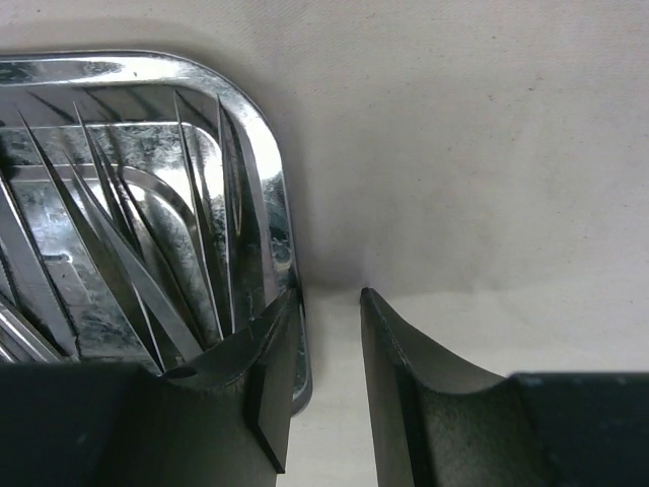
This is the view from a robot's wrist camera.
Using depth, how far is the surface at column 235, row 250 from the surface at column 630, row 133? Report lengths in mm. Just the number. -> 130
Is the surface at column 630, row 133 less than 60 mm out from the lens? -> No
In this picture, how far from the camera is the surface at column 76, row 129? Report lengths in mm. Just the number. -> 121
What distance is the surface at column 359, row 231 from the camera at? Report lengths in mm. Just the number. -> 139
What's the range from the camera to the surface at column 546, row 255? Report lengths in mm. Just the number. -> 141
